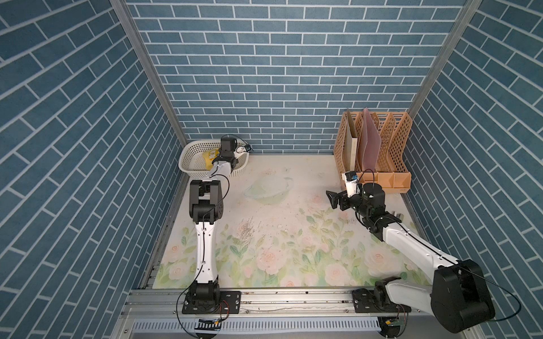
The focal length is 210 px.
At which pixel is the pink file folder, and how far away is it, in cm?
(369, 139), 93.7 cm
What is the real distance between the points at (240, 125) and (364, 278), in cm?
91.1
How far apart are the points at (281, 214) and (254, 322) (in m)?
0.429
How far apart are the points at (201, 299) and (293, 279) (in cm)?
33.5
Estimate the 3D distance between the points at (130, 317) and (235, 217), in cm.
49.4
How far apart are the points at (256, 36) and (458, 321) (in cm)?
100.3
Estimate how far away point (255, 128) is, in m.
1.131
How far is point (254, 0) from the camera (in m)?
0.713
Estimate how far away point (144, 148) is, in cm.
85.0
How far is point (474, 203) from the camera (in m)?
0.716
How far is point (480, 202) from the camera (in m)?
0.697
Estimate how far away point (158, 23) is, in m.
0.761
